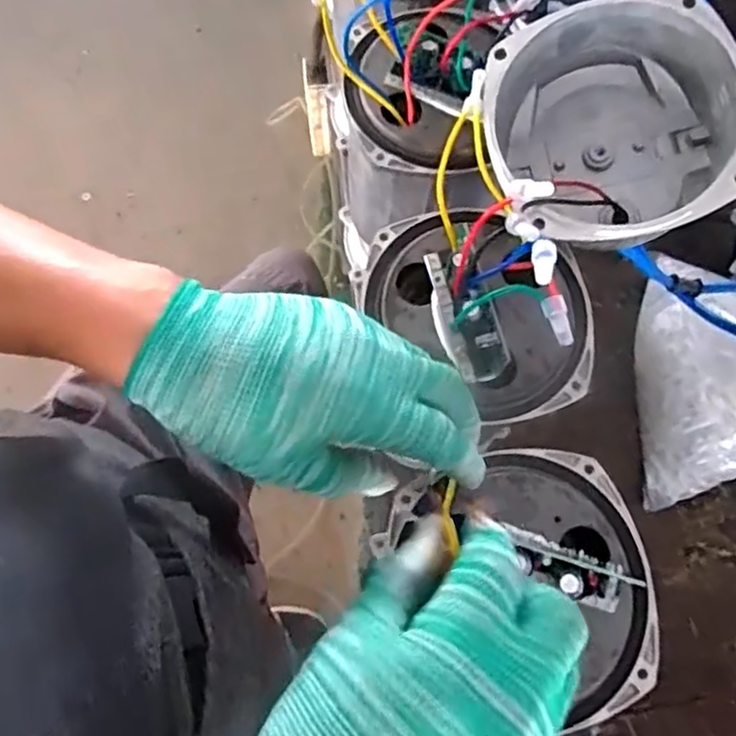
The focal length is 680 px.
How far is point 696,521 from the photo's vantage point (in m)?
0.590

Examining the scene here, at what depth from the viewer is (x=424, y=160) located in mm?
418

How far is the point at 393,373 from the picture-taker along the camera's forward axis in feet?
1.002

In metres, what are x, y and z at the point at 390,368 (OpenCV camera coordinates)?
(0.011, -0.002, 0.306)

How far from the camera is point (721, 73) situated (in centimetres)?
34.8

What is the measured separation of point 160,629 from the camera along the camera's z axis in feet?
1.139

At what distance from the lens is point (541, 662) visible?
0.246m

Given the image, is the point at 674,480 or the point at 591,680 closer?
the point at 591,680

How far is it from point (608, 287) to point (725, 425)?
0.556 feet

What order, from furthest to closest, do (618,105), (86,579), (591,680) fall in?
(618,105) > (591,680) > (86,579)

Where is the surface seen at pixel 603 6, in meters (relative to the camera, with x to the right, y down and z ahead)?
(0.129, -0.198, 0.349)

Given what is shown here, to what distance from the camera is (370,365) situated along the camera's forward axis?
300 millimetres

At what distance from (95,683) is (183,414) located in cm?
11.1

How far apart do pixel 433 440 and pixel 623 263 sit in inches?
17.21

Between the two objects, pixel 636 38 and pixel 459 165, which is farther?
pixel 459 165

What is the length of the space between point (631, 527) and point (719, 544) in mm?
286

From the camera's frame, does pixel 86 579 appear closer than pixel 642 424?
Yes

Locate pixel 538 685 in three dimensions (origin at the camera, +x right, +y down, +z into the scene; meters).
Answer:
(0.059, 0.107, 0.243)

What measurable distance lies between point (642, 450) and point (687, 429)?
5.7 centimetres

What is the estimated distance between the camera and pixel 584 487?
0.370 meters

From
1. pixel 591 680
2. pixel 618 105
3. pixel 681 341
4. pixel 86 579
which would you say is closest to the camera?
pixel 86 579

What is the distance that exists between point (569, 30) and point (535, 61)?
26 mm

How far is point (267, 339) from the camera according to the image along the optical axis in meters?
0.299
